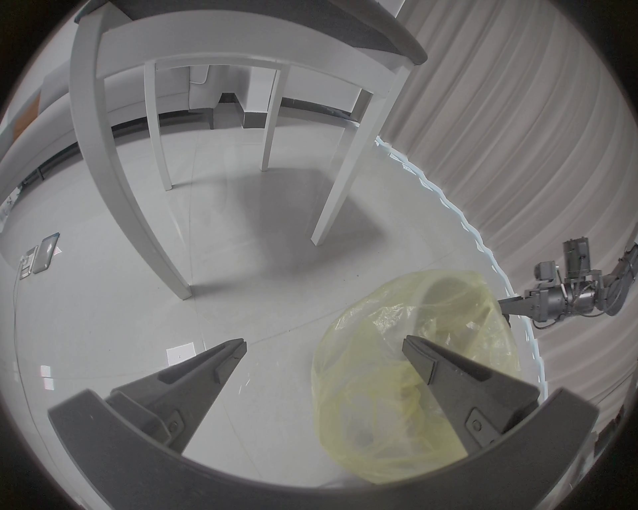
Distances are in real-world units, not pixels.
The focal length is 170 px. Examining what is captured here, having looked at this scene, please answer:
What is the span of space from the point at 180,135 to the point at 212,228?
0.70 metres

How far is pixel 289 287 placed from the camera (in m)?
0.37

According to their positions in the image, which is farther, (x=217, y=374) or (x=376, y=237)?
(x=376, y=237)

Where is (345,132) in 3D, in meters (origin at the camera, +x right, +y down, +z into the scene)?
(0.216, -1.055, 1.263)

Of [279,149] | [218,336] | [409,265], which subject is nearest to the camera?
[218,336]

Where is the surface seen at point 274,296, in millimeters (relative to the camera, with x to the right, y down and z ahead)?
(-94, 83, 344)

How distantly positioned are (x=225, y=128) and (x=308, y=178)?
1.989 ft

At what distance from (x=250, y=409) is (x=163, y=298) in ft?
0.86

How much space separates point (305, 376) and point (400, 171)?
4.320 ft

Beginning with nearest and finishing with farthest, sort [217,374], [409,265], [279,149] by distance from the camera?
[217,374] → [409,265] → [279,149]

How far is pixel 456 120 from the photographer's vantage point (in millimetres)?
844

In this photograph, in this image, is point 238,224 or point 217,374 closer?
point 217,374

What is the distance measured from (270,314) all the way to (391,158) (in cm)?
147.2

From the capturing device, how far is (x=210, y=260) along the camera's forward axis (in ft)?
1.11

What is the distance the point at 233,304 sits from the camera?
0.31 metres

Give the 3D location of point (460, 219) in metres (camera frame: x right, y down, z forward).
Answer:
(1.017, -0.269, 1.030)

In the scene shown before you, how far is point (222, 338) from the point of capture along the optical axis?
269mm

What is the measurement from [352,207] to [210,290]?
0.51 metres

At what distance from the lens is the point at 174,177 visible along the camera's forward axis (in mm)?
433

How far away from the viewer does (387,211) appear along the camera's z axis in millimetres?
682

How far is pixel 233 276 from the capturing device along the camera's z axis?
33.9 cm

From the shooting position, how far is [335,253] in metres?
0.46

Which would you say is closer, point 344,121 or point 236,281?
point 236,281
